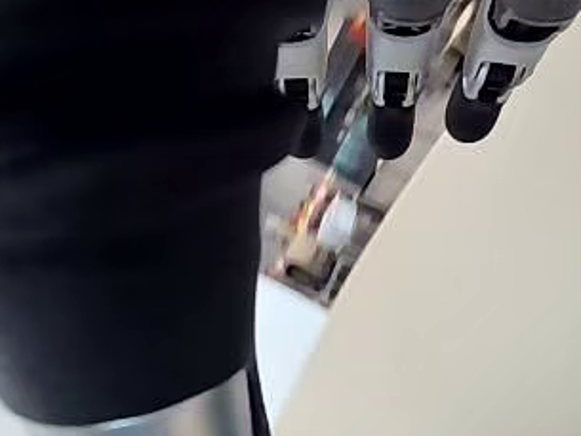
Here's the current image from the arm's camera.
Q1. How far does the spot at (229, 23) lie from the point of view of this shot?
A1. 0.053 m

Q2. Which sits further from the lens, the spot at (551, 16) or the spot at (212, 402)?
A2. the spot at (551, 16)

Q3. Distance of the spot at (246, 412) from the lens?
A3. 0.071 m

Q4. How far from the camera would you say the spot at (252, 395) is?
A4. 0.075 m

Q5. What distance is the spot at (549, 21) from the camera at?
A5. 0.122 m

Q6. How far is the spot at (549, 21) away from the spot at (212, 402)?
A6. 0.105 m

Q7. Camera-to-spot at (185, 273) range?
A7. 0.056 m

